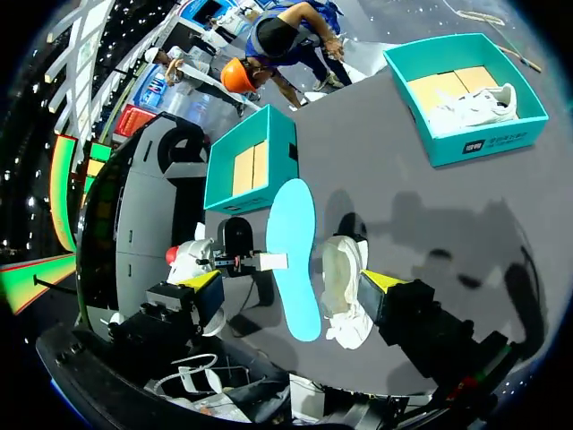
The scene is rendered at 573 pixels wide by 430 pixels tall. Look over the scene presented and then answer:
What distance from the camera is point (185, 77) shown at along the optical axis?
1.573 metres

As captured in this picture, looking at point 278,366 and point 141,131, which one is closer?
point 278,366

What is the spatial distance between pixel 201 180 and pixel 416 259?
2.837m

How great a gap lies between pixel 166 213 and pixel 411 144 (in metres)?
2.604

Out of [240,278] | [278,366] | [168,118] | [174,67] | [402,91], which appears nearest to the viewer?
[402,91]

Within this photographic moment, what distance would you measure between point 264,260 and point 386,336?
22.3 cm

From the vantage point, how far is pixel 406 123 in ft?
1.328

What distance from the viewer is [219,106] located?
3044 millimetres

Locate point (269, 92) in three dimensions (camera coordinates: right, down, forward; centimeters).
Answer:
(-26.2, -152.5, 220.3)

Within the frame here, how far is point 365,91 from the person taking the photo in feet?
1.620

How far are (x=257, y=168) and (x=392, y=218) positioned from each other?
53.2 cm

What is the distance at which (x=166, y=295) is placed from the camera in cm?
6.1

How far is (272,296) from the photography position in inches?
23.12

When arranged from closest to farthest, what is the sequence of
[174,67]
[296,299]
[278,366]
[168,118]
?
[296,299] < [278,366] < [174,67] < [168,118]

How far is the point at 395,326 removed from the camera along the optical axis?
0.202ft

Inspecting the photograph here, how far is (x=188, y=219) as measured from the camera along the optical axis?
2383 millimetres

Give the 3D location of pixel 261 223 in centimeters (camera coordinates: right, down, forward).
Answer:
(-9.7, 6.0, 68.0)

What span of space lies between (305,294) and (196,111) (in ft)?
16.119

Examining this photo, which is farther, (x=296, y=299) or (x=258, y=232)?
(x=258, y=232)

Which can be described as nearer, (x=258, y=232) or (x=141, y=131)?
(x=258, y=232)

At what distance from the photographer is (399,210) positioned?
1.293 feet

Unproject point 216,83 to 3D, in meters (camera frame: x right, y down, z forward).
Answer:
(-0.809, -1.375, 1.685)

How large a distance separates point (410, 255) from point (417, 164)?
0.718 feet
